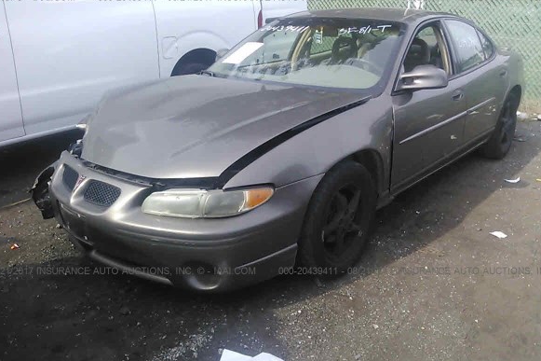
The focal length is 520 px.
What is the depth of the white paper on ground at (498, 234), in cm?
378.1
